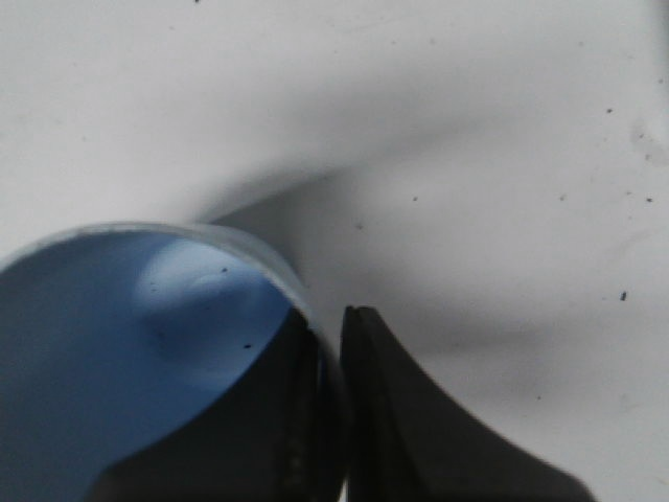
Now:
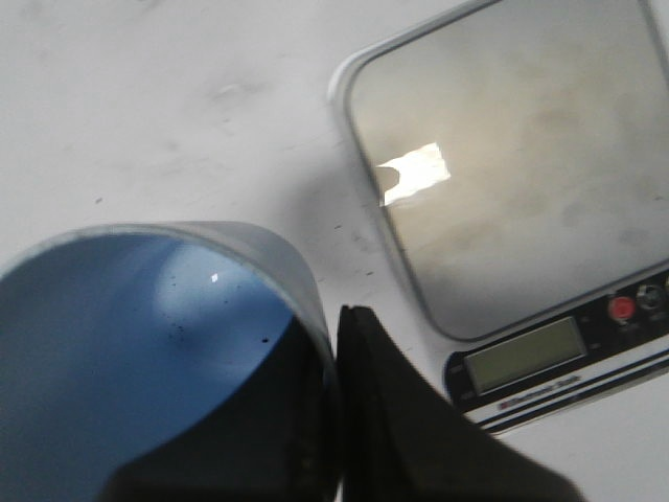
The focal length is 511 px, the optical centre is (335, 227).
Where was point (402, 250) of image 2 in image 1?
out of view
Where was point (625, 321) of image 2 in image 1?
out of view
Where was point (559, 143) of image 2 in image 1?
out of view
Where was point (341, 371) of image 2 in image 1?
on the gripper
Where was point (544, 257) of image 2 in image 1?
out of view
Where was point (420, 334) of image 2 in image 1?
out of view
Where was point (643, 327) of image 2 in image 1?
out of view
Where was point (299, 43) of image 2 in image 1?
out of view
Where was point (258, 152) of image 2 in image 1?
out of view
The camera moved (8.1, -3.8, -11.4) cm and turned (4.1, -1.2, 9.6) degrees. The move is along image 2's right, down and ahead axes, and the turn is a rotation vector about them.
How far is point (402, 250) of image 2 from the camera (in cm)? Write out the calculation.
Same point in image 1: out of view, so can't triangulate
Estimated depth ≈ 23.3 cm
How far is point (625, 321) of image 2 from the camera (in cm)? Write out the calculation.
Same point in image 1: out of view, so can't triangulate
Estimated depth ≈ 24.8 cm
